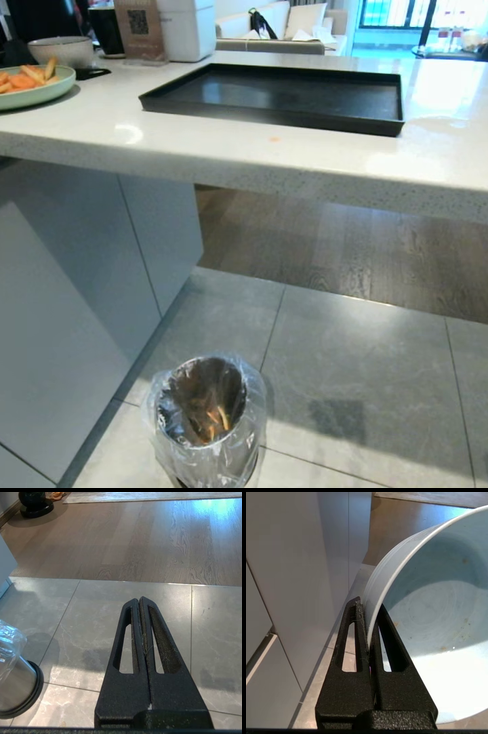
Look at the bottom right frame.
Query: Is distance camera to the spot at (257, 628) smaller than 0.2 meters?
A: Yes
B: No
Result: B
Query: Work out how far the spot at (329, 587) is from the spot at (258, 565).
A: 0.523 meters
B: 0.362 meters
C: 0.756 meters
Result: B
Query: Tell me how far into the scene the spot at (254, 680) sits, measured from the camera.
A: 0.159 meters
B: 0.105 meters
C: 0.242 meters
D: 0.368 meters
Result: D
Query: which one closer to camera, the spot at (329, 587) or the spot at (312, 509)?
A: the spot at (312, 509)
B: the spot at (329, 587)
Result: A
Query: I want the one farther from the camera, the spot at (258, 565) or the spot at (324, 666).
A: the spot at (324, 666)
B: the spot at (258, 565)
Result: A
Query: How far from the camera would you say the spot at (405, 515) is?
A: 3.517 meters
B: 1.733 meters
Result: B
